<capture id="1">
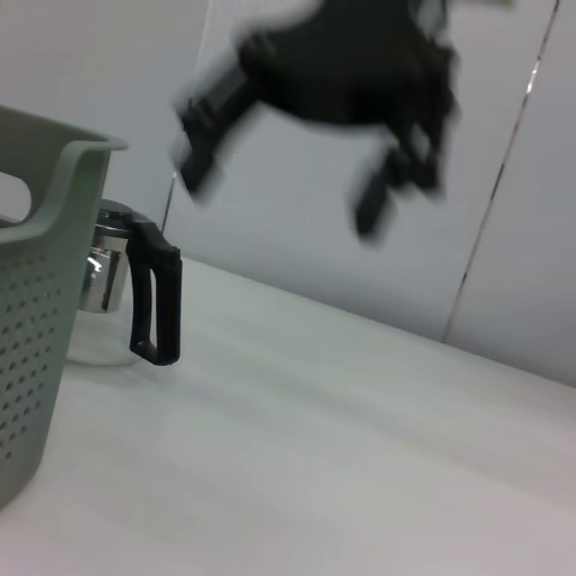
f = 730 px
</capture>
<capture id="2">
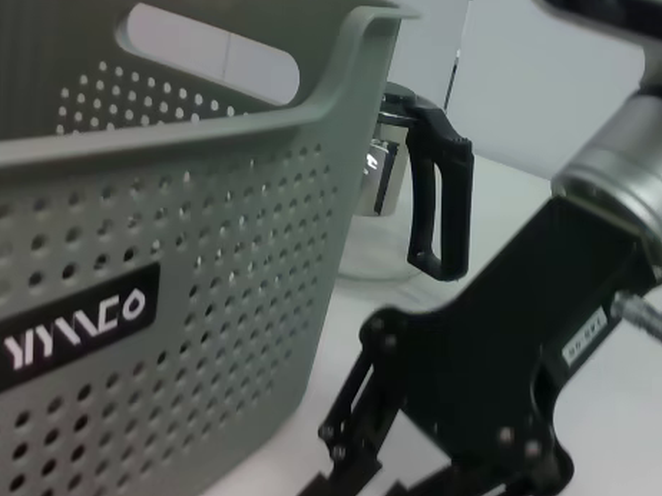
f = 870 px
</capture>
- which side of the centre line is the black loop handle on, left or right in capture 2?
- Right.
